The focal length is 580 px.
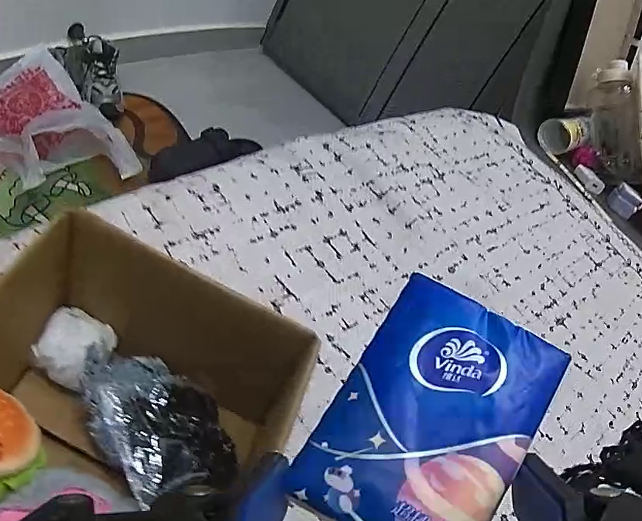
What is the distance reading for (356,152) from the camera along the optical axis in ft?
1.848

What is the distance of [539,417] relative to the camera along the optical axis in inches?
5.07

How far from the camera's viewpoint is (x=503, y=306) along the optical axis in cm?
49.1

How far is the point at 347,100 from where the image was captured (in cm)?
157.4

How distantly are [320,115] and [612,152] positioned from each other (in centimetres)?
87.0

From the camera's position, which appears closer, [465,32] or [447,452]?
[447,452]

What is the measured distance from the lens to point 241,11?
1563 millimetres

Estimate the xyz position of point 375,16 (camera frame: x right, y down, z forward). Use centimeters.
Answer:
(12.7, -65.0, 143.2)

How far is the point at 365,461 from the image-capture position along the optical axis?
127 millimetres

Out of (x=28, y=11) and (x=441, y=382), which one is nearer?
(x=441, y=382)

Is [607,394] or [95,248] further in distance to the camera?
[607,394]

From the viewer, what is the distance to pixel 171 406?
282mm

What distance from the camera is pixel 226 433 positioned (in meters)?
0.292

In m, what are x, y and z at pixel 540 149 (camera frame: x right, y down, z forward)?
(0.355, -0.190, 0.893)

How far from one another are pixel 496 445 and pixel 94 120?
1069 millimetres

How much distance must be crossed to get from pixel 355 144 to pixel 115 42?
40.48 inches

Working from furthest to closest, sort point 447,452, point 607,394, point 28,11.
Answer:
point 28,11, point 607,394, point 447,452

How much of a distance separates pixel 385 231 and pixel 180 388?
0.272m

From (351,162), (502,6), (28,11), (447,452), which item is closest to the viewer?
(447,452)

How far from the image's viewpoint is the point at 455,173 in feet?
2.024

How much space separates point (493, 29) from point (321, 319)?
1.077 metres

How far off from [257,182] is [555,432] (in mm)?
315

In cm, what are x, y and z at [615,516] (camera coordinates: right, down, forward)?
(4.9, 4.2, 8.0)
